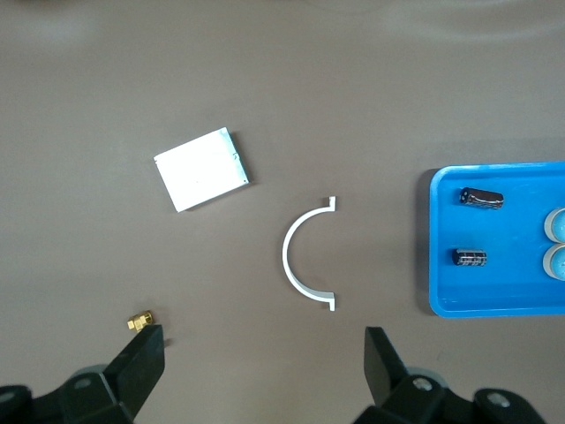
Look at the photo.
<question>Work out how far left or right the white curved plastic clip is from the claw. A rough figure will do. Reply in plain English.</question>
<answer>The lateral move that lines the hand up with the white curved plastic clip is 7 cm right.</answer>
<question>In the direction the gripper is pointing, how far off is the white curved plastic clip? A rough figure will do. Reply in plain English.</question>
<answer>The fingertips would draw even with the white curved plastic clip after a forward move of 43 cm.</answer>
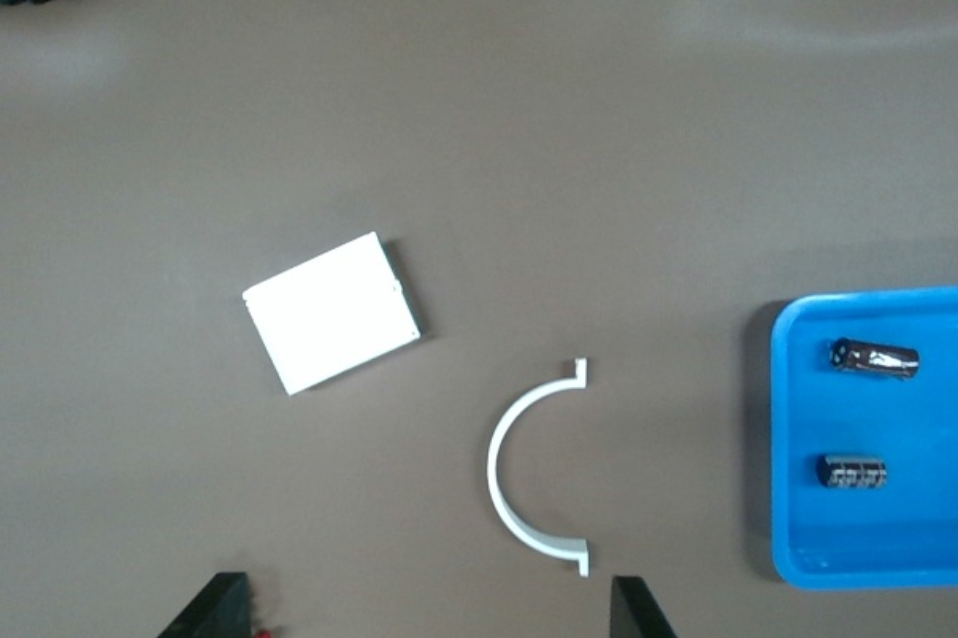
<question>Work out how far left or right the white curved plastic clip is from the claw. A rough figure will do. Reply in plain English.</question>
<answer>The lateral move that lines the hand up with the white curved plastic clip is 10 cm right.</answer>
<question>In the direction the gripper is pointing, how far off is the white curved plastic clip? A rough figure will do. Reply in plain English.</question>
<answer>The fingertips would draw even with the white curved plastic clip after a forward move of 39 cm.</answer>
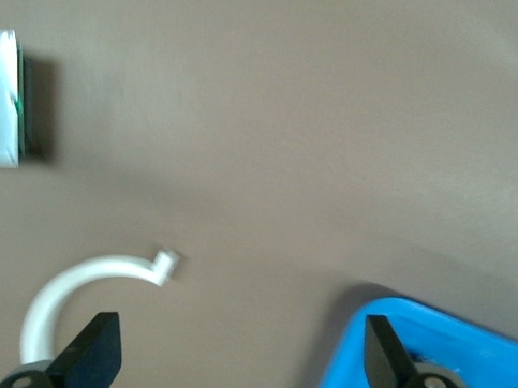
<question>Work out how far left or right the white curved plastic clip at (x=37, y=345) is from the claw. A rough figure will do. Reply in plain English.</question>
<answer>The lateral move that lines the hand up with the white curved plastic clip at (x=37, y=345) is 19 cm left.</answer>
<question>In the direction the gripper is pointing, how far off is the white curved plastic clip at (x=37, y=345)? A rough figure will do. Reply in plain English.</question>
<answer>The fingertips would draw even with the white curved plastic clip at (x=37, y=345) after a forward move of 19 cm.</answer>
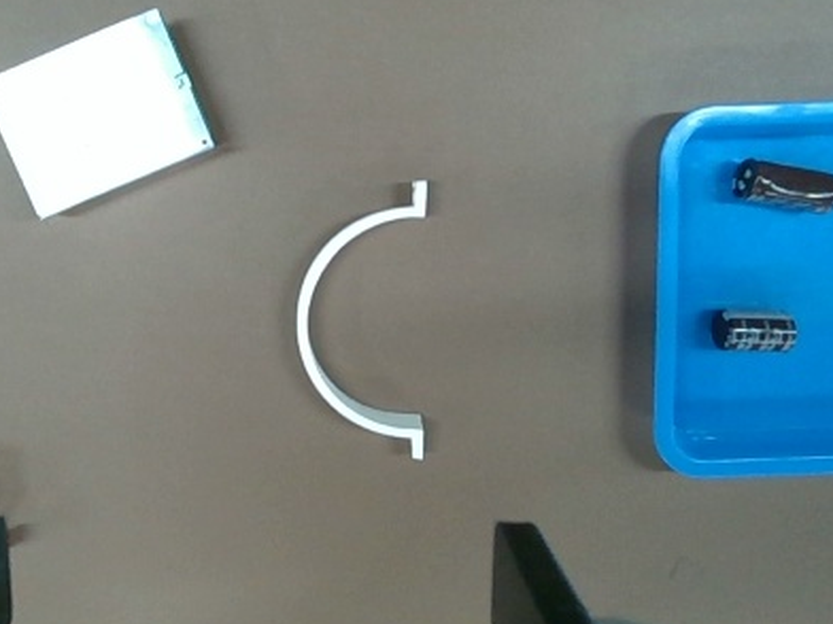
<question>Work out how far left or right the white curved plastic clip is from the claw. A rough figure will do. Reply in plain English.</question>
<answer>The lateral move that lines the hand up with the white curved plastic clip is 8 cm right.</answer>
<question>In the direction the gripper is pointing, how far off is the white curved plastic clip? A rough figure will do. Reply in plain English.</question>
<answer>The fingertips would draw even with the white curved plastic clip after a forward move of 42 cm.</answer>
